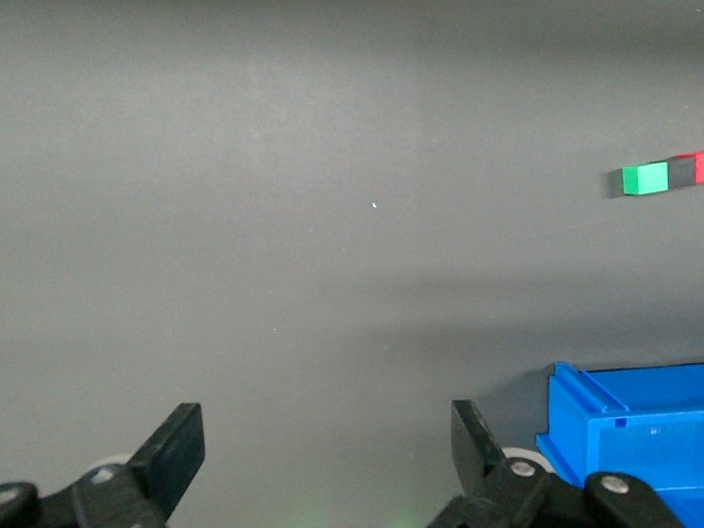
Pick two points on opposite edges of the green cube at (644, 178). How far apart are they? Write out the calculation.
True span ≈ 3.4 cm
Edge pixels: (643, 165), (647, 192)
Span in the image = √((647 - 643)² + (192 - 165)²) = 27 px
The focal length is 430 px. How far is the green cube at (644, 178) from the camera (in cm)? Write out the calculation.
Distance from the camera = focal length · true span / span in the image = 430 · 3.4 / 27 = 54.1 cm
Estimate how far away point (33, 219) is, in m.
0.582
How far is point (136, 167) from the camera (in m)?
0.566
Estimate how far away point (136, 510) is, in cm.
8.5
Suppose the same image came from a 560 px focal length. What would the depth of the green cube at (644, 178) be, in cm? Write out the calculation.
Distance from the camera = focal length · true span / span in the image = 560 · 3.4 / 27 = 70.5 cm
